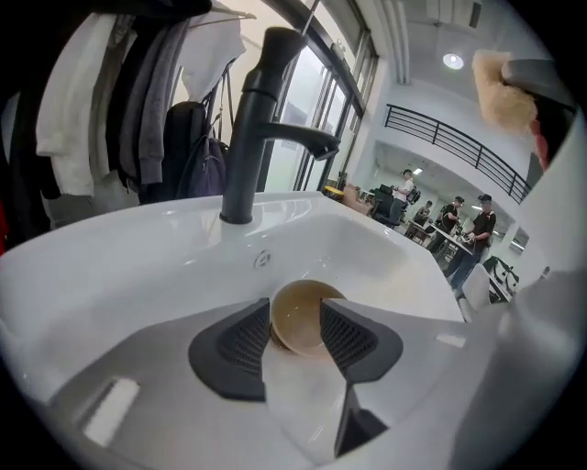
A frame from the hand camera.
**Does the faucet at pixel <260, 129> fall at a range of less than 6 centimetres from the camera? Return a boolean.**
False

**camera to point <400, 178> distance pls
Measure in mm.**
~4126 millimetres.

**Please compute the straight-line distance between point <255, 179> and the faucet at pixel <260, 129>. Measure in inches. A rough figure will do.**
~2 inches.

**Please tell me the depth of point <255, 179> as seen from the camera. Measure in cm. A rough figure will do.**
~16 centimetres.

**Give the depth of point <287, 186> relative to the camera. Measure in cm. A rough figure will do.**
~202 centimetres.

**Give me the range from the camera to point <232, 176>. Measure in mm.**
~144 millimetres.

